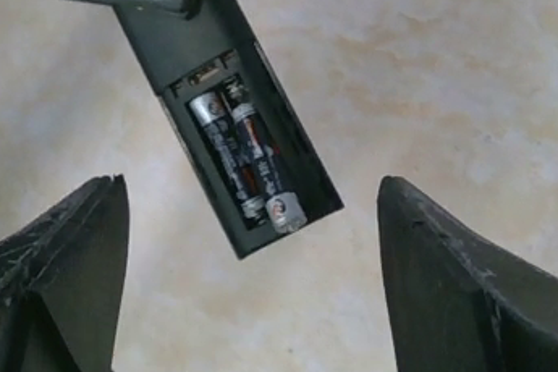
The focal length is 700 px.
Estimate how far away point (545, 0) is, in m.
0.42
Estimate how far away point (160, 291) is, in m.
0.47
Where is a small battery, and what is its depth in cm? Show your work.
Position in the image: (207, 105)
Endpoints: (202, 95), (263, 220)
Size in the image = sqrt((263 - 202)^2 + (220 - 95)^2) = 139 px
Physical size: about 4.5 cm
Depth = focal length * physical size / size in the image = 700 * 4.5 / 139 = 22.7 cm
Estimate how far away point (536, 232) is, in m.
0.39
